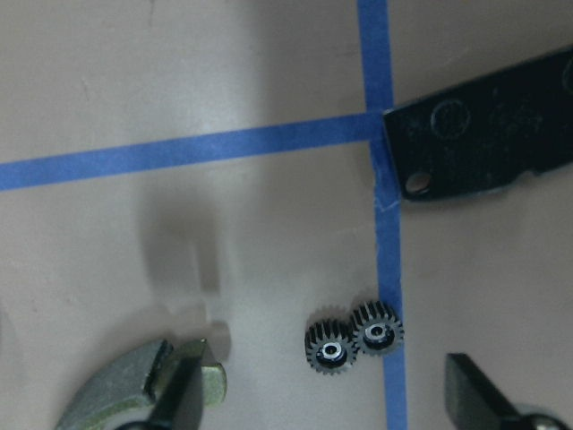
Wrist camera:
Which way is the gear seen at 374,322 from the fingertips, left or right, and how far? 2.2 cm right, more or less.
